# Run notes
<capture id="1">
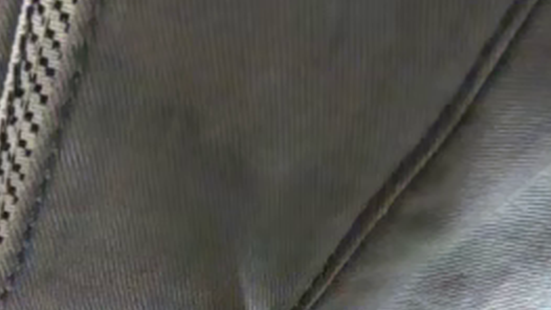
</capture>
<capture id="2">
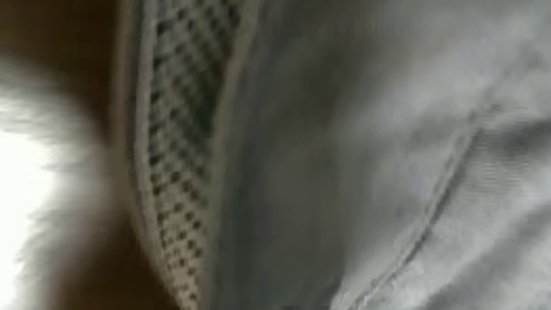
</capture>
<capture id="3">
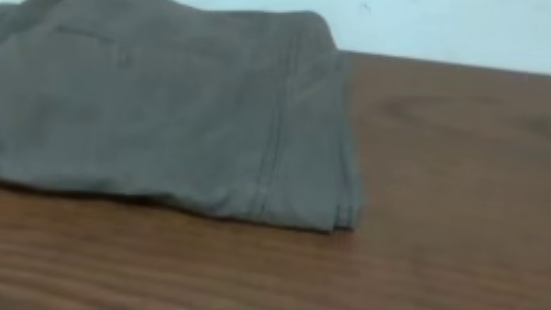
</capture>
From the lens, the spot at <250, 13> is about 56 centimeters away.
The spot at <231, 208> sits 38 centimeters from the camera.
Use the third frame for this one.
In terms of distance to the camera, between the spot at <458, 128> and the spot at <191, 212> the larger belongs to the spot at <458, 128>.
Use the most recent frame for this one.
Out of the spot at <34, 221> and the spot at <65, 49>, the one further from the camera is the spot at <65, 49>.
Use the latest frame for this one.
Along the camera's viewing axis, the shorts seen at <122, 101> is 44 centimeters out.
